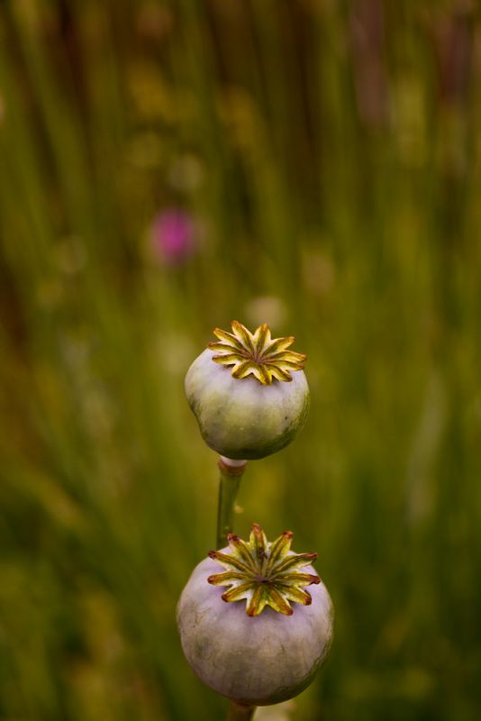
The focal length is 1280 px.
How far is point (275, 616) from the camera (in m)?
0.280
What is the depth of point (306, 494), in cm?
70.0
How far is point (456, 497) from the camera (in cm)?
60.8
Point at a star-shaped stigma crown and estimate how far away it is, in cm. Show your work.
Position in the image: (264, 572)
Edge pixels: (209, 555), (319, 582)
Size in the image = √((319 - 209)² + (582 - 555)²) = 113 px
True size ≈ 2.5 cm
Depth = focal length × true size / size in the image = 1280 × 2.5 / 113 = 28.3 cm
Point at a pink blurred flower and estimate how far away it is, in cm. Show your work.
Position in the image: (174, 235)
Edge pixels: (173, 264), (175, 208)
Size in the image = √((175 - 173)² + (264 - 208)²) = 56 px
True size ≈ 3.7 cm
Depth = focal length × true size / size in the image = 1280 × 3.7 / 56 = 84.6 cm
